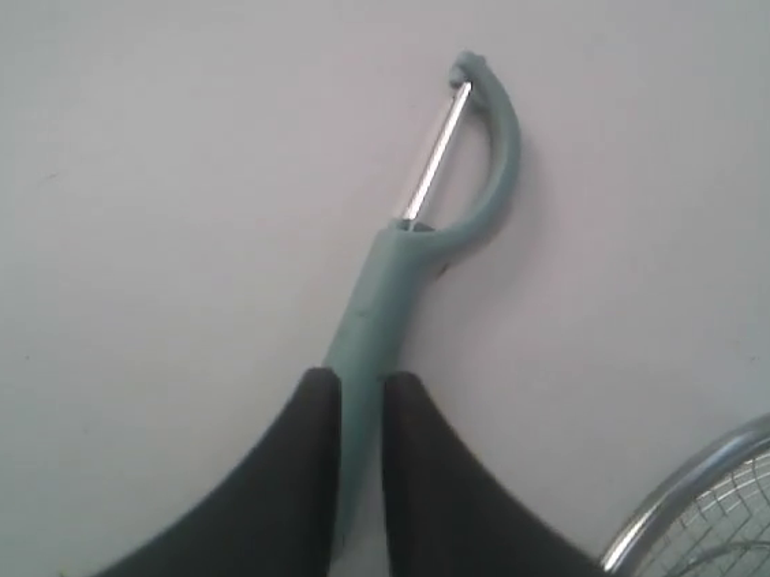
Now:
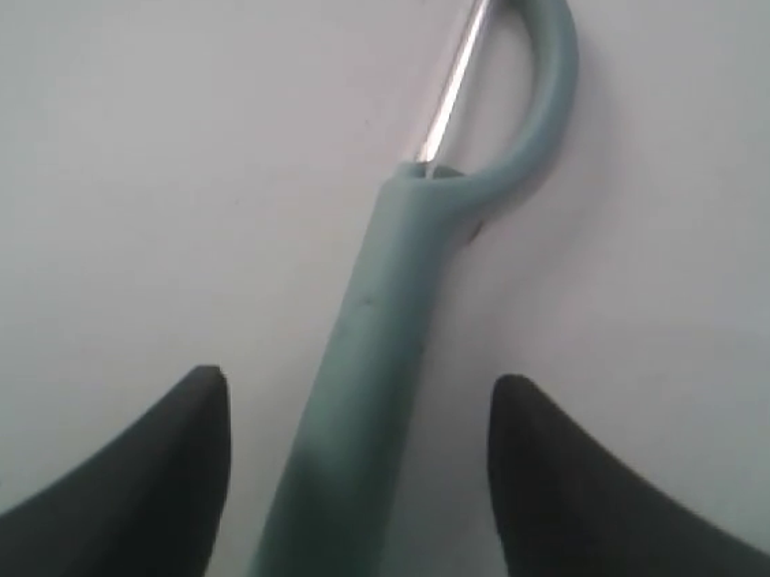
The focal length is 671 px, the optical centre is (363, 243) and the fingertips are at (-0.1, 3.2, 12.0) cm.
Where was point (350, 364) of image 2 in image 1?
[348, 356]
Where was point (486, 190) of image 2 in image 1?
[452, 239]
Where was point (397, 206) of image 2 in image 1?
[388, 248]
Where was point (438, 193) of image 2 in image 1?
[417, 240]
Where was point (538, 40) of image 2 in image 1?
[494, 137]
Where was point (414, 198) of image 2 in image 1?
[399, 243]
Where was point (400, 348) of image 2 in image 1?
[385, 348]
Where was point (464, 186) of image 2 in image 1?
[437, 236]
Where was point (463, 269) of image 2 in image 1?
[432, 298]
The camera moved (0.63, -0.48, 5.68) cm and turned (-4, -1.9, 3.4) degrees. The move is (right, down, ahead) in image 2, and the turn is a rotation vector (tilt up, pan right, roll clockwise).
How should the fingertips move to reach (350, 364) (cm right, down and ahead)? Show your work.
Same point in image 1: (348, 356)
Lens distortion: small
Corrected for the turn = (348, 356) rotated by (4, 1.9, -3.4) degrees = (376, 308)
Shift in y = 308 - 364 = -56 px
Pixels from centre = 308 - 243 = 65 px
Depth = (focal length · move down - pixels from centre · move ahead) / shift = (671 · (-0.48) - 65 · 5.68) / (-56) = (-322.08 - 369.2) / (-56) = -691.28 / (-56) = 12.3 cm
Right of the camera = (x - centre x) · depth / focal length = (350 - 363) · 12.3 / 671 = -0.2 cm
Down from the camera = (y - centre y) · depth / focal length = (364 - 243) · 12.3 / 671 = 2.2 cm
From the fingertips = (right, down, depth) - fingertips = (-0.2, 2.2, 12.3) - (-0.1, 3.2, 12.0) = (-0.1, -1.0, 0.3) cm
Would closing now pinch that exact spot? maybe
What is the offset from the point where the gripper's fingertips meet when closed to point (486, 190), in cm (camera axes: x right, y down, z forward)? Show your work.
Same point in image 1: (452, 239)
Lens distortion: small
Corrected for the turn = (452, 239) rotated by (4, 1.9, -3.4) degrees = (473, 186)
Shift in x = 473 - 486 = -13 px
Pixels from centre = 473 - 363 = 110 px
Depth = (focal length · move right - pixels from centre · move ahead) / shift = (671 · 0.63 - 110 · 5.68) / (-13) = (422.73 - 624.8) / (-13) = -202.07 / (-13) = 15.5 cm
Right of the camera = (x - centre x) · depth / focal length = (486 - 363) · 15.5 / 671 = 2.8 cm
Down from the camera = (y - centre y) · depth / focal length = (190 - 243) · 15.5 / 671 = -1.2 cm
From the fingertips = (right, down, depth) - fingertips = (2.8, -1.2, 15.5) - (-0.1, 3.2, 12.0) = (2.9, -4.4, 3.5) cm
Would closing now pinch that exact spot? no
